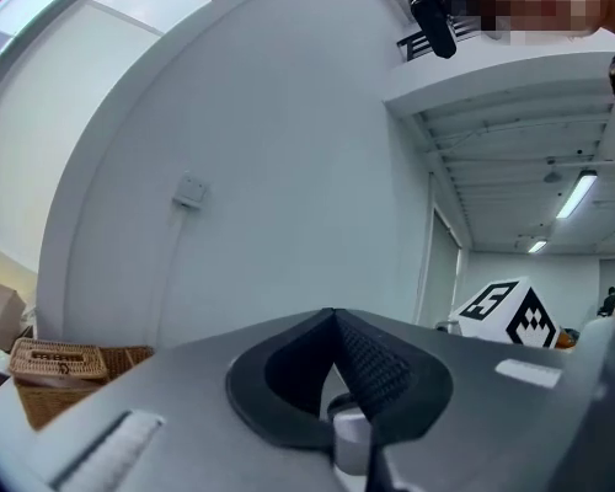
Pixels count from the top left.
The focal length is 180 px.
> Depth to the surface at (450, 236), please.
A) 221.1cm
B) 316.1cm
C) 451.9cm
B
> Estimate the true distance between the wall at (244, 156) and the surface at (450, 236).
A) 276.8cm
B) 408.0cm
B
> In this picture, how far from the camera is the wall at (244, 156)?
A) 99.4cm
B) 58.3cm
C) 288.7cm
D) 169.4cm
B
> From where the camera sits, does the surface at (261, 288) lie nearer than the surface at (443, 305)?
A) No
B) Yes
B
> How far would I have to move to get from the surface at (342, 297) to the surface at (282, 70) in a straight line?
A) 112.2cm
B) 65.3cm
A
